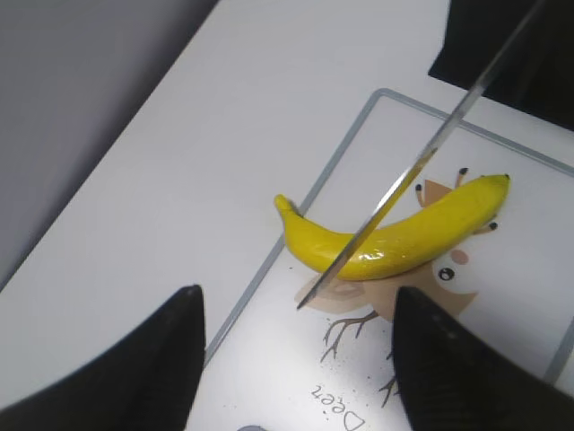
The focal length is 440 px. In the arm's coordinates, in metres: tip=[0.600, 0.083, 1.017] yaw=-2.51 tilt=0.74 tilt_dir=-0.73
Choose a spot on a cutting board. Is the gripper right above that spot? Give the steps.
Cutting board: pixel (275, 376)
Spot straight below the gripper: (352, 353)
Gap right in the image ≈ -0.060 m
Gap up in the image ≈ -0.017 m
Image right, in the arm's axes = (cos(yaw), sin(yaw)) = (cos(-2.51), sin(-2.51)) = (-0.807, -0.590)
Image up, in the arm's axes = (-sin(yaw), cos(yaw)) = (0.590, -0.807)
Move = gap right * image right + gap up * image up = -0.060 * (-0.807, -0.590) + (-0.017) * (0.590, -0.807) = (0.038, 0.049) m
New position = tip + move = (0.600, 0.083) + (0.038, 0.049) = (0.638, 0.132) m
Length of the move = sqrt(0.038^2 + 0.049^2) = 0.062 m
Lined up (within 0.02 m)? 0.062 >= 0.02, so no
